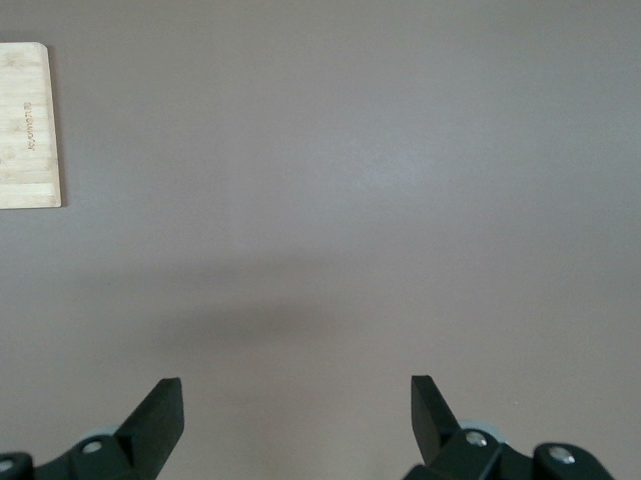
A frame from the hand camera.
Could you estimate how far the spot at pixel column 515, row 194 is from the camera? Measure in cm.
Measured from the camera, the spot at pixel column 515, row 194 is 58.8 centimeters away.

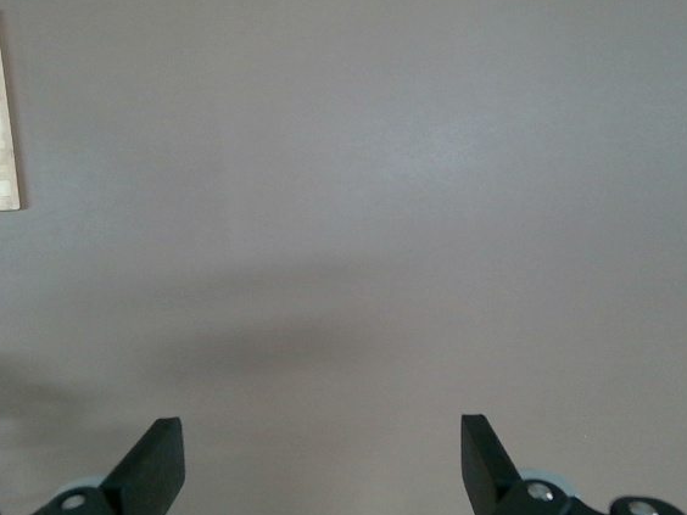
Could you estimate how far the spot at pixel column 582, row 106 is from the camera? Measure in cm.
Measured from the camera, the spot at pixel column 582, row 106 is 56.0 centimeters away.

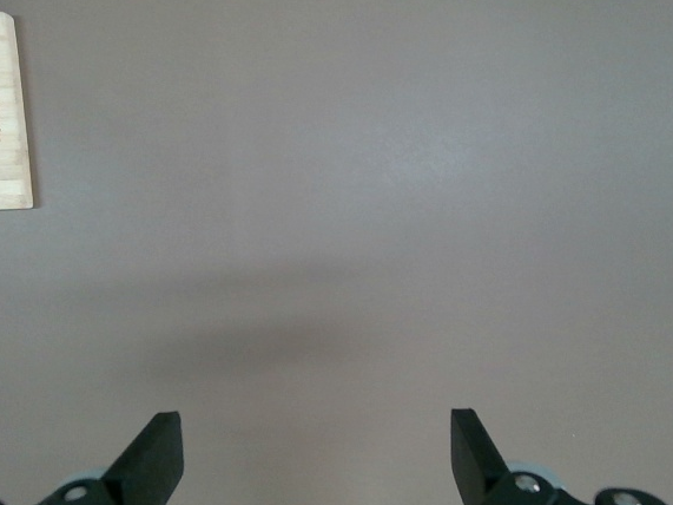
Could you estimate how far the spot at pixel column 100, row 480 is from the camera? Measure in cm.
Measured from the camera, the spot at pixel column 100, row 480 is 11.4 centimeters away.

